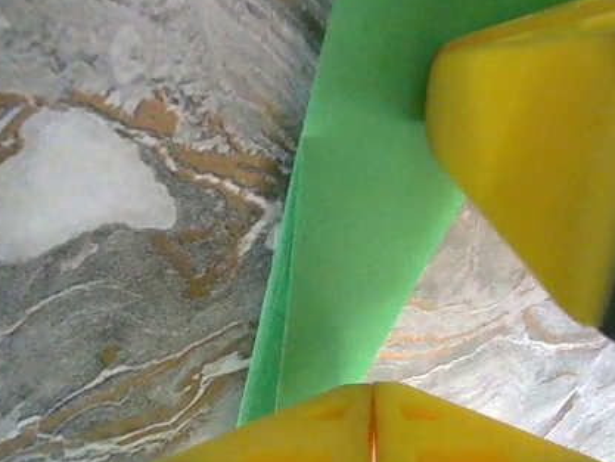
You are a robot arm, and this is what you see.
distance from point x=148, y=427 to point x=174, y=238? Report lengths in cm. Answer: ~3.0 cm
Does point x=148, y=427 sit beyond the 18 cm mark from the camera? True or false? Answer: false
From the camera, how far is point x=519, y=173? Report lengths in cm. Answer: Roughly 6.9 cm.
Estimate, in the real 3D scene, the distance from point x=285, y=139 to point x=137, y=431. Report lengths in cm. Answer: approx 4.8 cm
